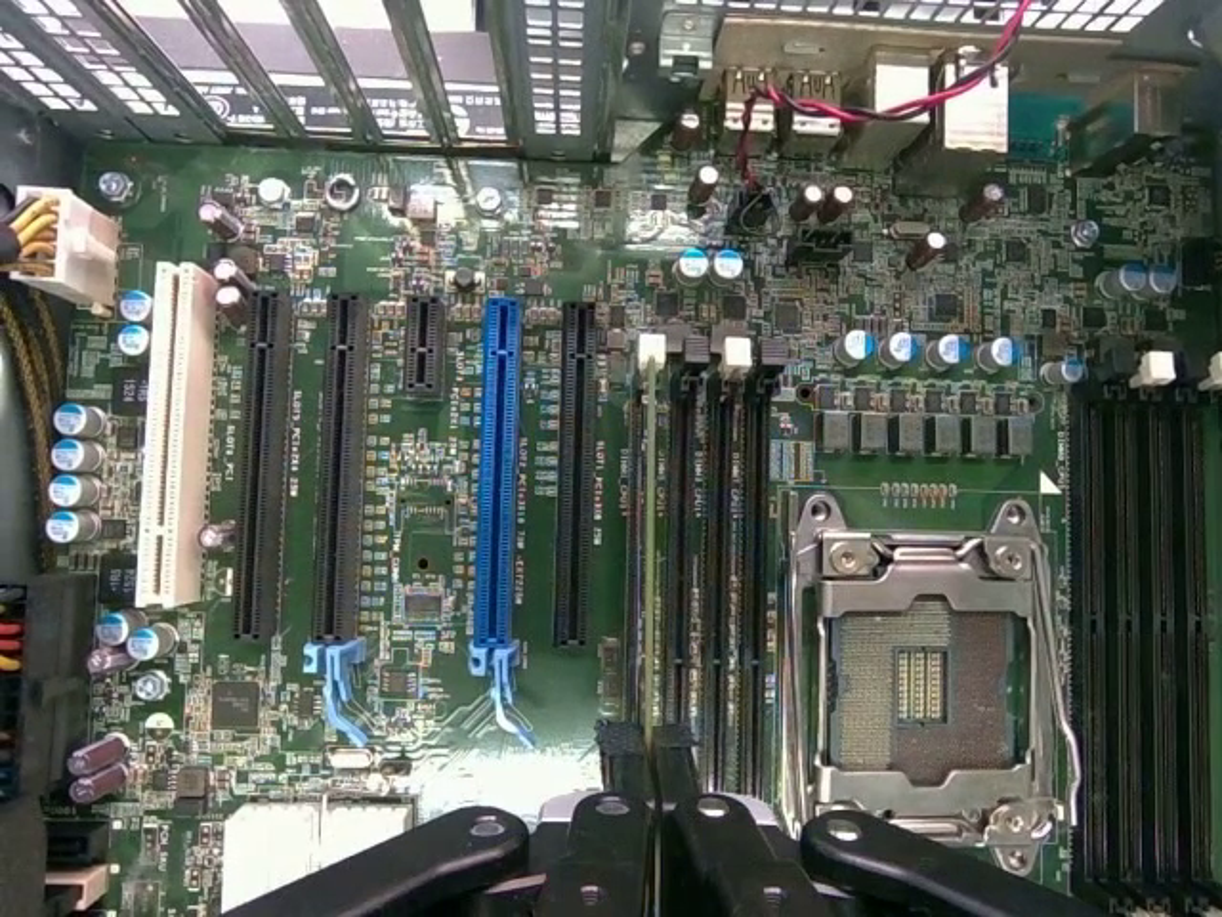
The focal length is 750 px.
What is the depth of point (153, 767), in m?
0.193
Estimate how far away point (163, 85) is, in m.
0.178
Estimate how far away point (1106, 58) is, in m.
0.188
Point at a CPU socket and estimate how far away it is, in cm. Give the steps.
Position in the image: (913, 669)
Edge pixels: (783, 677), (1058, 688)
Size in pixels = √((1058 - 783)² + (688 - 677)²) = 275 px
Physical size ≈ 7.7 cm
Depth = focal length × physical size / size in pixels = 750 × 7.7 / 275 = 21.0 cm
